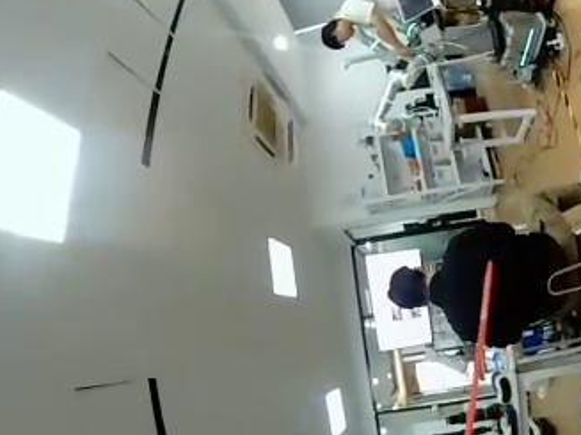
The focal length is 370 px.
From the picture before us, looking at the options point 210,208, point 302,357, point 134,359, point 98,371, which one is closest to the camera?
point 98,371

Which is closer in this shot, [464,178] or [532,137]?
[532,137]

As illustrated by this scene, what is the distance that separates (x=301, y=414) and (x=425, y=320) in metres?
2.081

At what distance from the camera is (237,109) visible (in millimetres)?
3629

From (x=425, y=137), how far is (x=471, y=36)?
2.356 m

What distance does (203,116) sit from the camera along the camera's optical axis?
3023 millimetres

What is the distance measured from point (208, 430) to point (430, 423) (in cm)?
428.2

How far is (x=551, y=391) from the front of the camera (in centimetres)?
273.5

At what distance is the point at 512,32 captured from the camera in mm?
1874

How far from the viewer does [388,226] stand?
561.3 centimetres

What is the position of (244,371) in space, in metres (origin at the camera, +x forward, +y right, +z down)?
(2.810, -0.415, 1.191)

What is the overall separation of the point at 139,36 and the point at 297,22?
417.9cm

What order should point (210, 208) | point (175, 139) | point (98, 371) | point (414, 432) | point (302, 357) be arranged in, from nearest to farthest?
point (98, 371), point (175, 139), point (210, 208), point (302, 357), point (414, 432)

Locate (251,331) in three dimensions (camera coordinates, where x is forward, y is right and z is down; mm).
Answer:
(3084, -356, 936)

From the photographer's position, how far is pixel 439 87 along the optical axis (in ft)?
9.436

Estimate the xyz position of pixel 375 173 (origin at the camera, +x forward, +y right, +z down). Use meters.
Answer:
(4.857, 1.095, -0.599)

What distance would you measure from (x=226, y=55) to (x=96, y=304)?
2.731 meters

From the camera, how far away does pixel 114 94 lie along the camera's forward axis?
80.41 inches

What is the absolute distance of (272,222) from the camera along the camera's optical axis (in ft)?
13.144

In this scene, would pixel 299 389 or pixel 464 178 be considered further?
pixel 464 178

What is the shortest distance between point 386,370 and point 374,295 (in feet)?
12.562

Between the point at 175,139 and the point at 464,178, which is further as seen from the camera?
the point at 464,178

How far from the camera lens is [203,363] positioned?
7.775 feet
